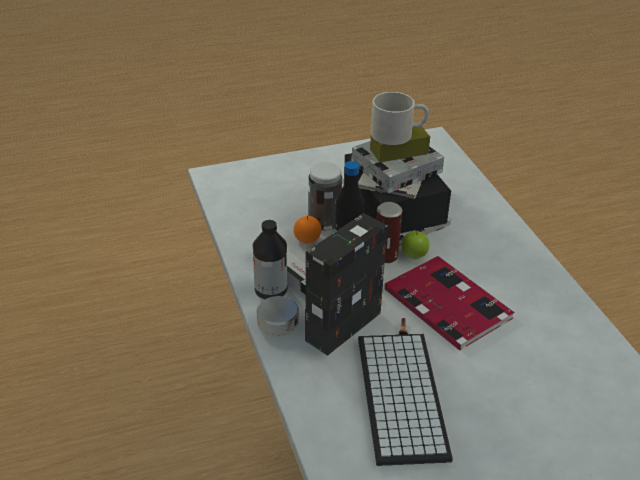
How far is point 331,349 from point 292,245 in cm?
34.4

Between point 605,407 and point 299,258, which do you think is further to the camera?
point 299,258

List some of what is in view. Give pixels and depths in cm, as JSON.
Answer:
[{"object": "jar", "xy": [324, 193], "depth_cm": 188.3}, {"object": "bottle", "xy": [270, 262], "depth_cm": 170.2}]

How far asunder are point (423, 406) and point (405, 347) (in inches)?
5.84

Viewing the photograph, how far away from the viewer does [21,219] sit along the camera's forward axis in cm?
314.5

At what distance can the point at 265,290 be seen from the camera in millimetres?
1750

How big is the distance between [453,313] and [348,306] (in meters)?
0.239

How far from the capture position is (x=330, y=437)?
1.488 metres

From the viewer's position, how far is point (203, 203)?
6.659ft

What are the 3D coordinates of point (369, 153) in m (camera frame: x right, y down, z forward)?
(0.111, -0.195, 1.911)

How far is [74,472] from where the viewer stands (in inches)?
89.46

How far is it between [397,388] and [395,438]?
115mm

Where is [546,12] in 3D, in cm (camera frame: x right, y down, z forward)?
(125.4, -125.9, 470.3)

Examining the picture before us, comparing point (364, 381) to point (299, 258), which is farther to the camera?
point (299, 258)

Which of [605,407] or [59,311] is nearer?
[605,407]

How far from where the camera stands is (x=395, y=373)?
158.6 cm

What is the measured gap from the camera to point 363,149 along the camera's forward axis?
1.924 meters

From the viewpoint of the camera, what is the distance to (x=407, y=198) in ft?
6.131
